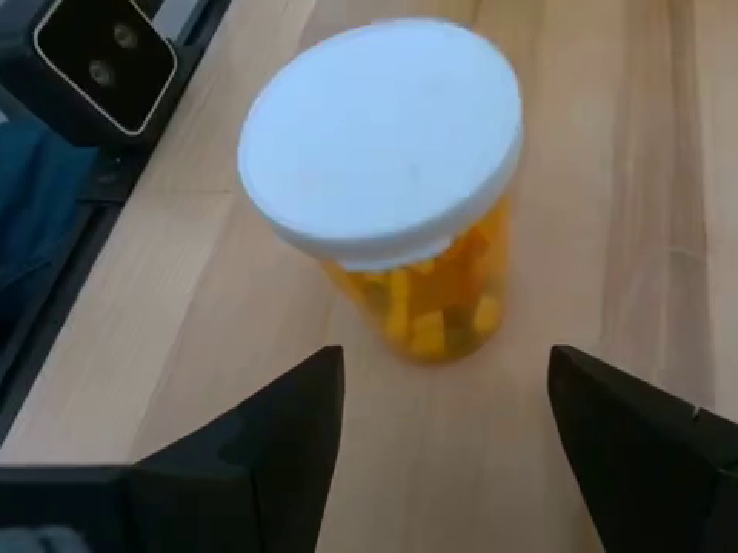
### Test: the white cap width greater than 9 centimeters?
no

